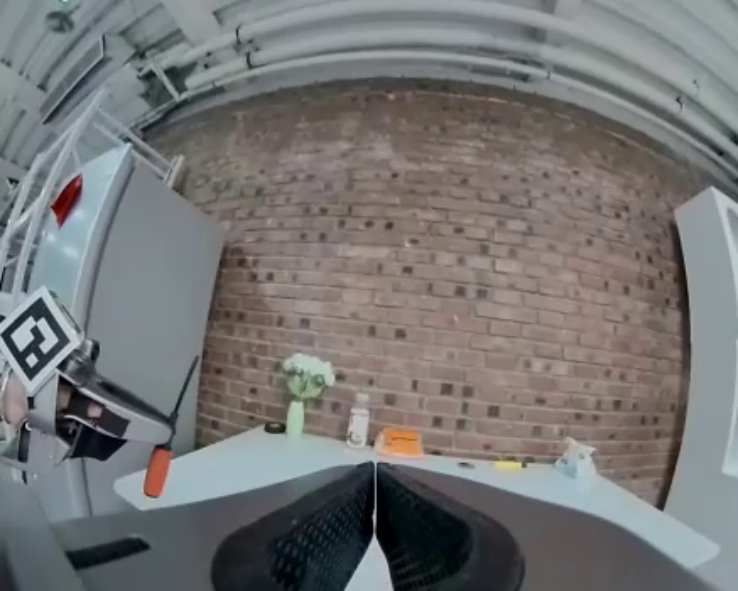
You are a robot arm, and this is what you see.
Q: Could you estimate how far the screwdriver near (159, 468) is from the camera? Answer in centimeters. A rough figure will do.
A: About 18 centimeters from the camera.
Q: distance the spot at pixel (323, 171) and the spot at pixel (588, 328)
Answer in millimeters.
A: The distance is about 1260 millimeters.
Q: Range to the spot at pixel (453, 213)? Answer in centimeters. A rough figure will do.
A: Close to 97 centimeters.
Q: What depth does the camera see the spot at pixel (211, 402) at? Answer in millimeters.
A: The camera is 930 millimeters from the spot at pixel (211, 402).
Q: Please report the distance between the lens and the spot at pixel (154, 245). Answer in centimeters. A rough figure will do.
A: Estimated at 67 centimeters.
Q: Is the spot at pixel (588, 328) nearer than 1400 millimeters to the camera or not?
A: yes
